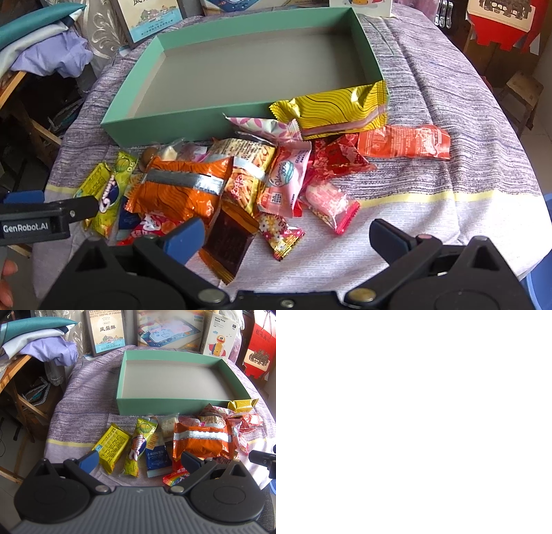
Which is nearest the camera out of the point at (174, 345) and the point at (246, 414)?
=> The point at (246, 414)
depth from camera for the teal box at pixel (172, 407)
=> 27.9cm
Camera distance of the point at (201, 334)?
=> 45.6cm
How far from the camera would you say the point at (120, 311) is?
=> 40.0cm
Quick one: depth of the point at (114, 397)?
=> 33.6cm
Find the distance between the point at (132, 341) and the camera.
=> 52.6cm
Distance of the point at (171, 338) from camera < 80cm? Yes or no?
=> Yes
